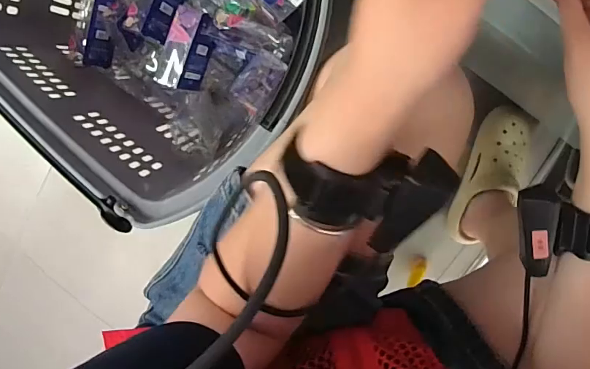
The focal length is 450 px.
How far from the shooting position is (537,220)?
0.300 m

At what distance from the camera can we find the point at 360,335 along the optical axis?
347mm

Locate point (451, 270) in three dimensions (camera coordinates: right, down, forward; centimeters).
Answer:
(31.7, 18.7, 87.5)

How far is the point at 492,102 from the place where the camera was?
2.563 feet

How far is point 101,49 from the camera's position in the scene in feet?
2.014

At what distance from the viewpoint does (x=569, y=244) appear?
0.295m

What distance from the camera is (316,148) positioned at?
23.7 centimetres

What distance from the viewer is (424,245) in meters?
0.849

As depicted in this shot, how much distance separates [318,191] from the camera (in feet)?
0.802

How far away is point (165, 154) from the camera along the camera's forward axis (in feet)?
1.912
